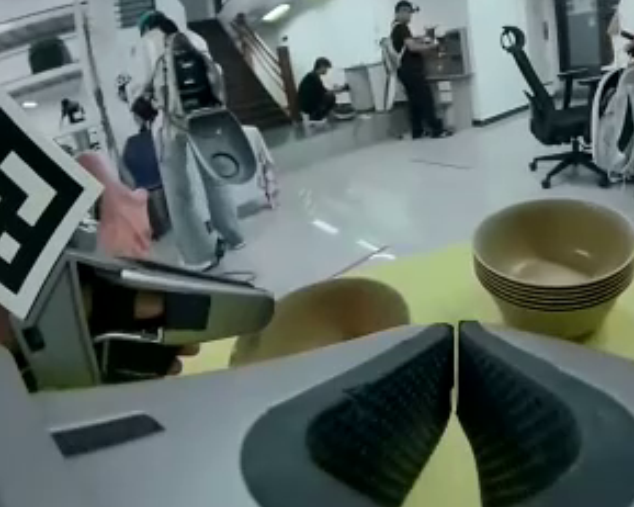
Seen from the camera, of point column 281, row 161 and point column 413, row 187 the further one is point column 281, row 161.
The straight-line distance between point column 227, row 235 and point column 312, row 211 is 67 cm.
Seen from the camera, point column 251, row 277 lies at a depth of 212 cm.
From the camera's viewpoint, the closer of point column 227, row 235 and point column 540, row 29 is point column 227, row 235.
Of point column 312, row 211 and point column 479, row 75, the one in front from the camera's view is point column 312, row 211.
